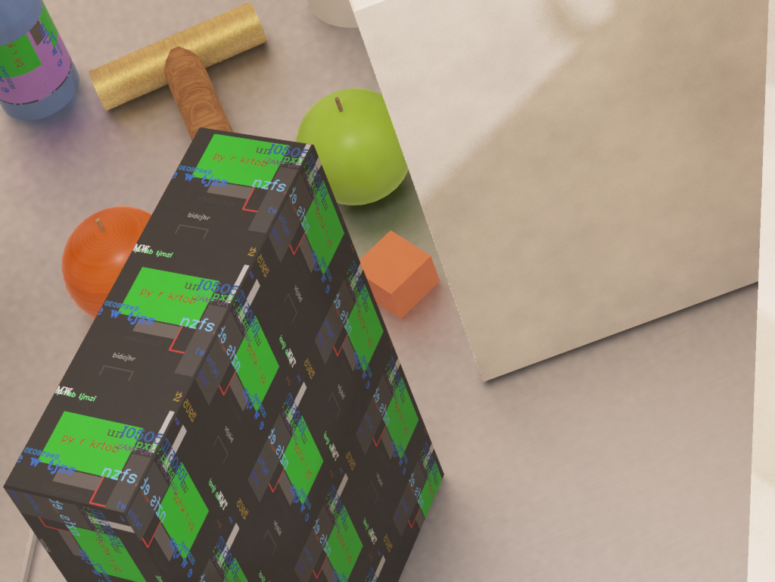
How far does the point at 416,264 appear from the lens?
4.101 feet

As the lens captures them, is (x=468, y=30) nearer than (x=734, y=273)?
Yes

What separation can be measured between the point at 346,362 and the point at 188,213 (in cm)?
12.1

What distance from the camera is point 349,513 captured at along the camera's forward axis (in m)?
1.084

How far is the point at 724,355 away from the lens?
1.192m

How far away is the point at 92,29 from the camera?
1.465m

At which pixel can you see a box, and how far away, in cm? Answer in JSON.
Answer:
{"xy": [233, 395], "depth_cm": 95.4}

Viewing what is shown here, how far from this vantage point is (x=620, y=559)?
1132 mm

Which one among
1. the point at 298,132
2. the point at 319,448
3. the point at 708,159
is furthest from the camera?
the point at 298,132

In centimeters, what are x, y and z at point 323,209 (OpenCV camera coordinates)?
(-2.8, -3.6, 100.4)

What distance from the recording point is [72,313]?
1.320m

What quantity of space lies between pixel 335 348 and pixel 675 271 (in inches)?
9.20

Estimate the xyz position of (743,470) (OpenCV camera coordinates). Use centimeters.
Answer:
(18.1, 9.1, 114.7)

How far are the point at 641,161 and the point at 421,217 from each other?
21.3cm

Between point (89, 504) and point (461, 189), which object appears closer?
point (89, 504)

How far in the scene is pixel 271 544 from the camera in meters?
1.011

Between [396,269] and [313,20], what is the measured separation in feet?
0.782

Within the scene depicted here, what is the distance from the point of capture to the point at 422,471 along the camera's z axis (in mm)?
1160
